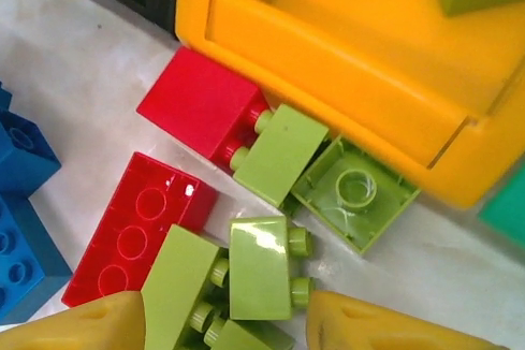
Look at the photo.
How far left/right, up/down and in/out from the fingertips is the orange-yellow plastic bin located at (x=331, y=73)?
A: left: 0.03m, up: 0.04m, forward: 0.06m B: right: 0.03m, down: 0.04m, forward: 0.06m C: left: 0.03m, down: 0.04m, forward: 0.06m D: right: 0.03m, up: 0.04m, forward: 0.06m
=> D
